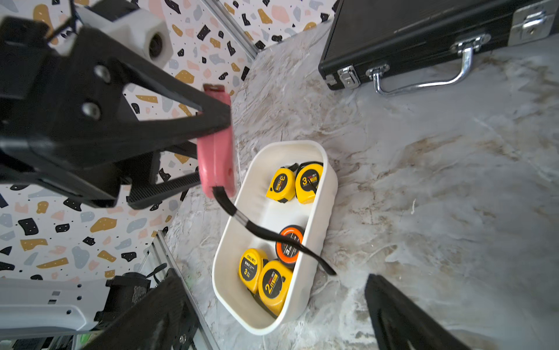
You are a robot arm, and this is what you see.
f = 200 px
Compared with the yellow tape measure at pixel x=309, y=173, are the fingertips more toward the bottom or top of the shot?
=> bottom
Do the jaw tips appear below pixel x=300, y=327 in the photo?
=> no
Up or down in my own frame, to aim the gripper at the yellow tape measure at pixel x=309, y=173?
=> down
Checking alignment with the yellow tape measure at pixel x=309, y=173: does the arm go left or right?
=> right
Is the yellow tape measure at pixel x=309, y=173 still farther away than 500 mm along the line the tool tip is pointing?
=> no
